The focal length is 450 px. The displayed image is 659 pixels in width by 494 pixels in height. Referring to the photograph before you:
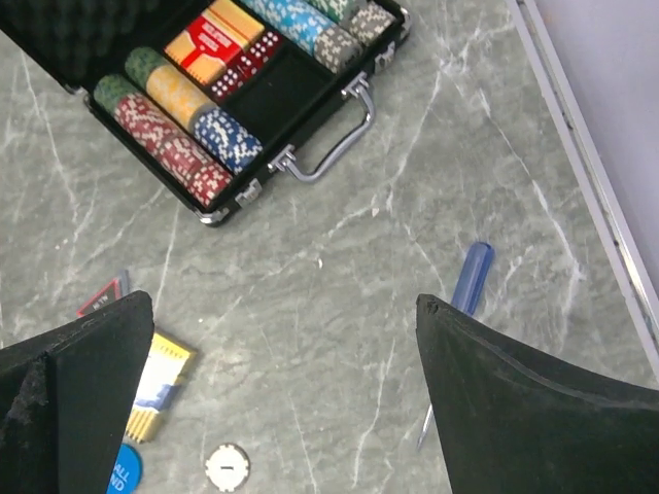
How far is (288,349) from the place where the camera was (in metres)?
0.421

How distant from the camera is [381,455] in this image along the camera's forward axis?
0.397 m

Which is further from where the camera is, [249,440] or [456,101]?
[456,101]

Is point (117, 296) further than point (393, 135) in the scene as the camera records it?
No

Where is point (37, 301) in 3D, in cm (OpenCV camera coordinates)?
(-30.4, 5.6, 44.1)

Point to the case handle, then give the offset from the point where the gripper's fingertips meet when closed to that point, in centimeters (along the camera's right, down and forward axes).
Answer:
[339, 151], offset (2.5, -11.5, 30.6)

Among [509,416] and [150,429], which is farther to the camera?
[150,429]

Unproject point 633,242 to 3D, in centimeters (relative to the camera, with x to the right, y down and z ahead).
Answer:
(28.6, -0.5, 43.9)

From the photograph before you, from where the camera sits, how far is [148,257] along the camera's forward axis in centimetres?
44.6

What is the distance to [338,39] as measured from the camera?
43.9 centimetres

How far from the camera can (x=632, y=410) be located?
2.14 inches

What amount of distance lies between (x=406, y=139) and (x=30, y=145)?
41.9 centimetres

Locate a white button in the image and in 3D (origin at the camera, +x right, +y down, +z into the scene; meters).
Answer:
(227,465), at (-0.093, 0.198, 0.398)

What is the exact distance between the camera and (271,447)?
40.2 centimetres

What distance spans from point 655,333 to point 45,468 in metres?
0.482

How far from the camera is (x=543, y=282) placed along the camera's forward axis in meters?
0.425

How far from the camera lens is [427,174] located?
45.3 centimetres
